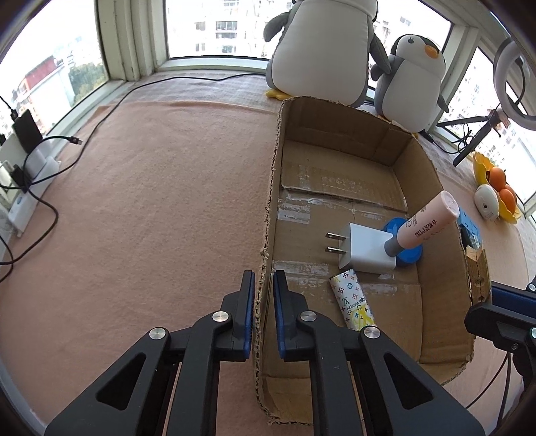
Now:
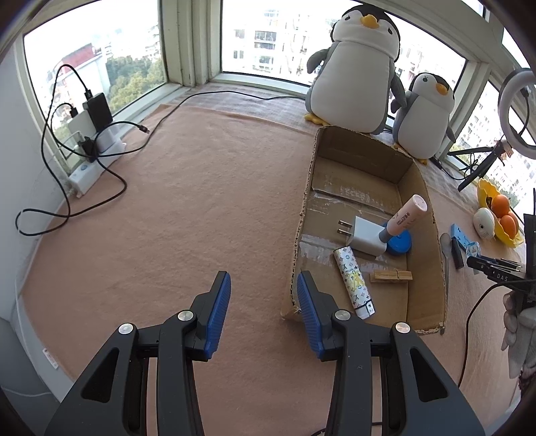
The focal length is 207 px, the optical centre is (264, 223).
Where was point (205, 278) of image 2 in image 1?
hidden
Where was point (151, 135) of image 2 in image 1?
[85, 146]
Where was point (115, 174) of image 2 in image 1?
[47, 203]
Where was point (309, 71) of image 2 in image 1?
[267, 39]
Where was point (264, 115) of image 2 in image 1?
[215, 98]
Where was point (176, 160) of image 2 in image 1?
[106, 173]
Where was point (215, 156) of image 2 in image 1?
[151, 160]
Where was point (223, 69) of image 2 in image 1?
[171, 55]
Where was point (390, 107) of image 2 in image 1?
[371, 74]
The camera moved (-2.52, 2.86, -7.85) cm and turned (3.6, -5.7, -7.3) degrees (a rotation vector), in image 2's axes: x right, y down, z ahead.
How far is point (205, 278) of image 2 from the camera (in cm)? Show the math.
Same point in image 1: hidden, so can't triangulate
Estimated depth ≈ 20.3 cm
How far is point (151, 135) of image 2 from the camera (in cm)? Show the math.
Same point in image 1: (85, 146)
Lens distortion: too large to triangulate
Estimated depth ≈ 32.8 cm
